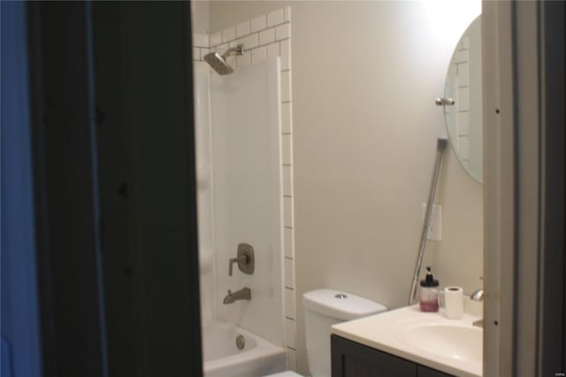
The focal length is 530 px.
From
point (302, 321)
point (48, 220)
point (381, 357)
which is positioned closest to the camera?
point (48, 220)

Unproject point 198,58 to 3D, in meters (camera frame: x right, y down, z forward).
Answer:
(-0.47, -0.72, 2.96)

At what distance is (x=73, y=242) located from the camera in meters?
0.43

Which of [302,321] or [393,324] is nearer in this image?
[393,324]

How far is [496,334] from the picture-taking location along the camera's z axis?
892 mm

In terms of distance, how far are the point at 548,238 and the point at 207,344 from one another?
2.30m

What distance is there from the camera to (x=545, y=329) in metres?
0.82

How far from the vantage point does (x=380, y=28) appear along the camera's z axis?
2004mm

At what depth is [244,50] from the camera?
2.75m

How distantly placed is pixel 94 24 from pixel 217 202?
8.57 ft

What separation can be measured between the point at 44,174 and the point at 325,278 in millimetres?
1984

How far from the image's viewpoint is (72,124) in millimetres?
426

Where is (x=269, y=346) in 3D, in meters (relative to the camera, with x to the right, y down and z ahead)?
(-0.07, 0.76, 2.56)

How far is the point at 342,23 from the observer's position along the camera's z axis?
2.16 metres

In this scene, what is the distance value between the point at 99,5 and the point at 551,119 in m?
0.67

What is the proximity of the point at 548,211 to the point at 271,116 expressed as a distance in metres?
1.86

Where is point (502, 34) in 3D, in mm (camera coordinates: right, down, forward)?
(351, -245, 850)

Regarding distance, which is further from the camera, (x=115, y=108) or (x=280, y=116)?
(x=280, y=116)

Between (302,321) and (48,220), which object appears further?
(302,321)

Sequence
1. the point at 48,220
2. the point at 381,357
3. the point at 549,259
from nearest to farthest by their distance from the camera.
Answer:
the point at 48,220
the point at 549,259
the point at 381,357

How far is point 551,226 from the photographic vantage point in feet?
2.67

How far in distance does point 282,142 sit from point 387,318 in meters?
1.06

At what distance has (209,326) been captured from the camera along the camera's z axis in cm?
289
